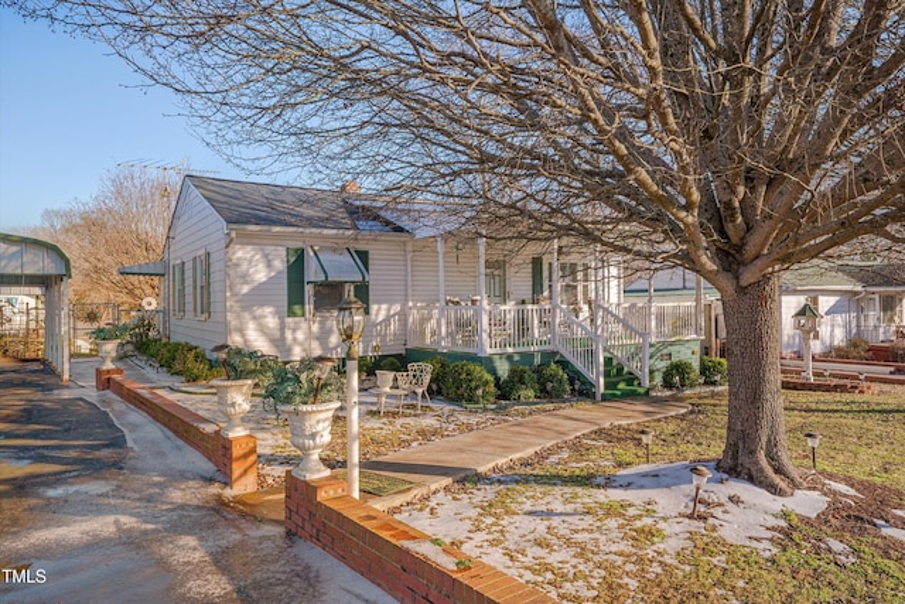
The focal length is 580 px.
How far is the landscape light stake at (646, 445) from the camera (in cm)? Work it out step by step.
Edges: (649, 430), (646, 463)
Real size ≈ 36.7 cm
Size in the image = √((649 - 646)² + (463 - 430)²) = 33 px
Depth = focal length · real size / size in the image = 580 · 36.7 / 33 = 645.0 cm
